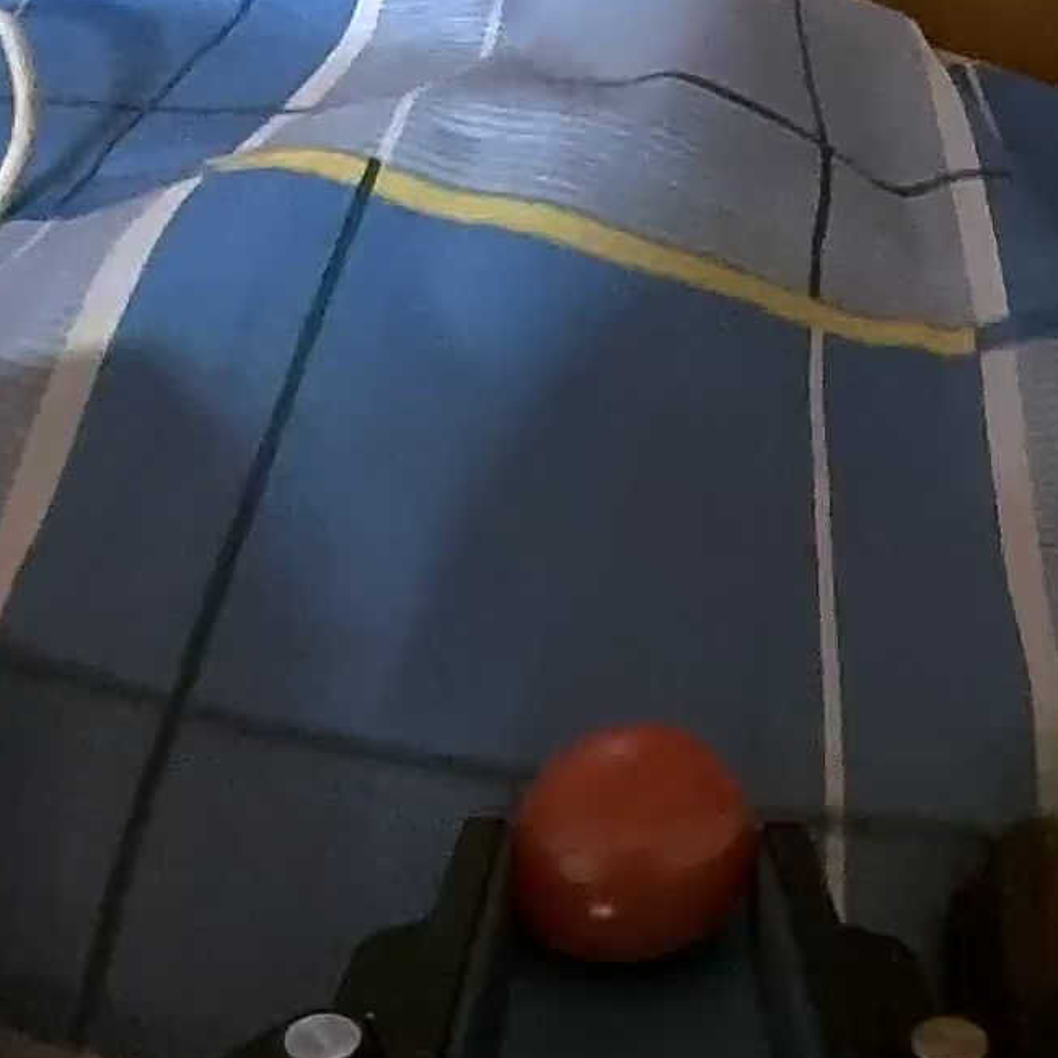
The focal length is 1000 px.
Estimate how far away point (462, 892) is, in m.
0.102
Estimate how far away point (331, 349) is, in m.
0.165
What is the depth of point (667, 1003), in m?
0.121
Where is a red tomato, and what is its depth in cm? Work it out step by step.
Position in the image: (633, 835)
Opposite edges: (514, 842), (753, 842)
Span in the image = 753 - 514 = 239 px
Real span: about 2.8 cm
Depth = focal length * real span / span in the image = 1000 * 2.8 / 239 = 11.7 cm
